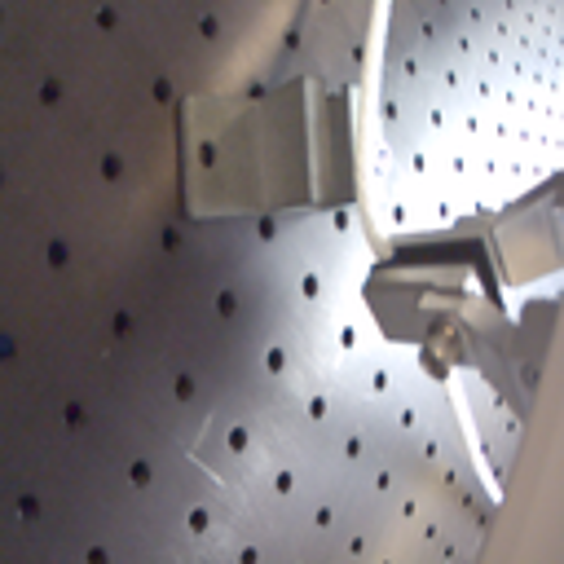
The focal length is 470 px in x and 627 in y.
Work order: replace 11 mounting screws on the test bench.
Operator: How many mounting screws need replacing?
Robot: The work order calls for 11 mounting screws.
Operator: Is pixel (447, 55) farther from the camera than pixel (381, 129), or is it the other way around?
Robot: Pixel (447, 55).
Operator: How far off is pixel (99, 323) from whoever took this picture?
Robot: 12.4 cm.
Operator: What's the range from the camera to pixel (94, 116)?
Robot: 12.2 cm.
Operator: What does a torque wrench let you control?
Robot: How tightly a fastener is turned
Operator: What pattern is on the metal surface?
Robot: A regular grid of round holes
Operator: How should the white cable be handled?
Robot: Gently, without kinking or yanking it
Operator: From where this photo was taken, how far away is the board @ (222, 376)?
Robot: 14.8 cm.
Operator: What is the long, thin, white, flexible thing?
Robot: It looks like a cable or cord.
